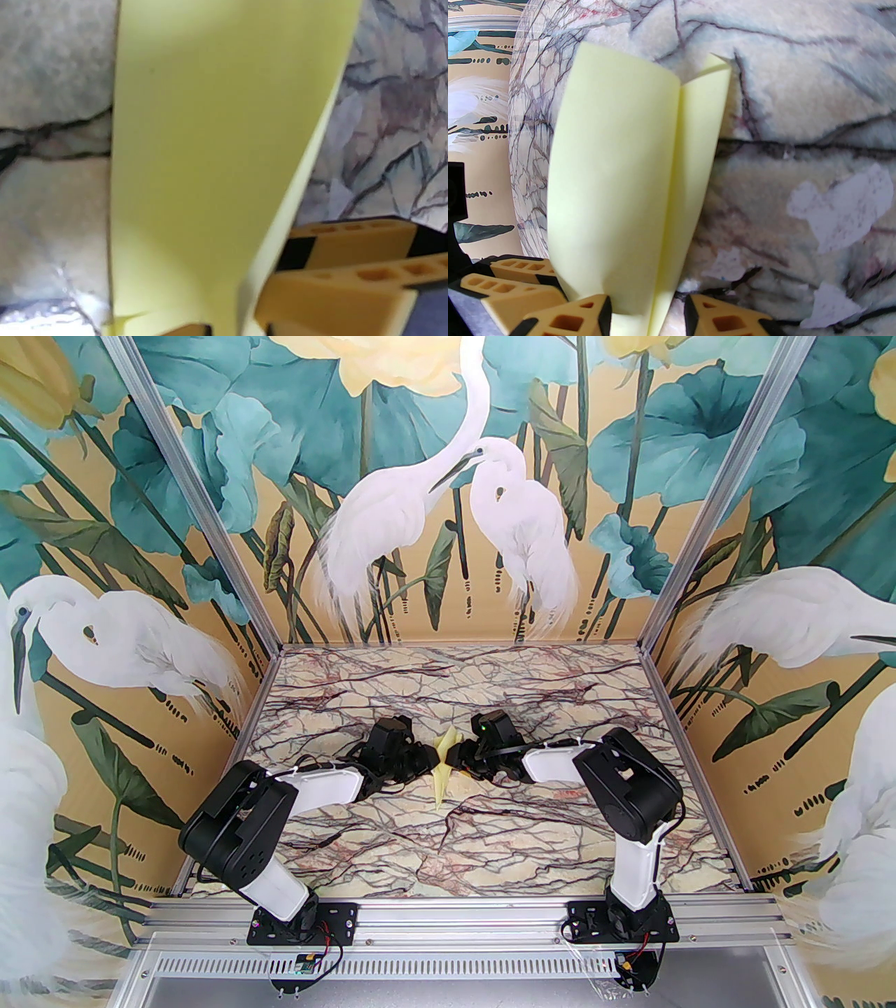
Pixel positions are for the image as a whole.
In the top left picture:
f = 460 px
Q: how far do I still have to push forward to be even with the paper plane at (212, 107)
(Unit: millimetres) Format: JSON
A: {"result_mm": 62}
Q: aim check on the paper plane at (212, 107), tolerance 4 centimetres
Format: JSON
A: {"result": true}
